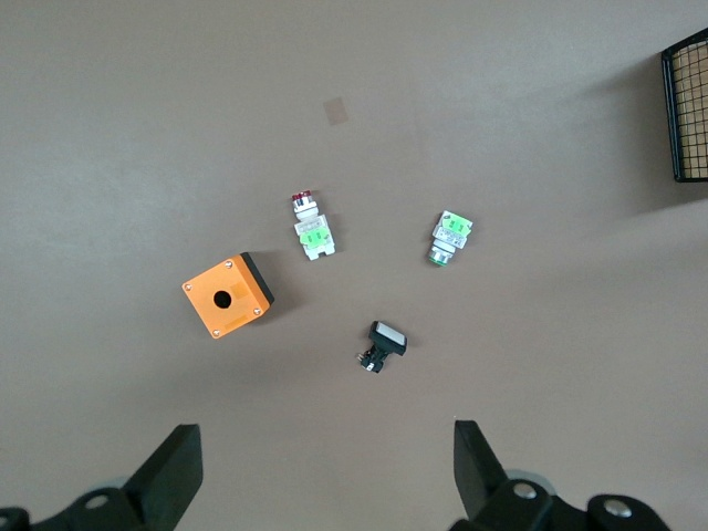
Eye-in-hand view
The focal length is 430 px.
Question: does the camera sit more than 120 cm from pixel (54, 382)
A) Yes
B) No
Answer: B

Question: Need depth of pixel (99, 92) from the camera.
A) 110 cm
B) 76 cm
C) 160 cm
D) 53 cm
Answer: D

Question: Pixel (97, 18) to pixel (239, 47), how far?
A) 17 cm
B) 36 cm
Answer: A

Question: In this image, is pixel (97, 18) over 30 cm away from the camera?
A) Yes
B) No
Answer: A

Question: Tell me how far it is between pixel (474, 106) and pixel (99, 92).
A) 46 cm
B) 85 cm
Answer: A

Question: Estimate the camera's range to pixel (474, 106).
A) 142 cm
B) 86 cm
C) 52 cm
D) 31 cm
Answer: C

Question: So is pixel (471, 77) further from the camera than 20 cm, would you say?
A) Yes
B) No
Answer: A

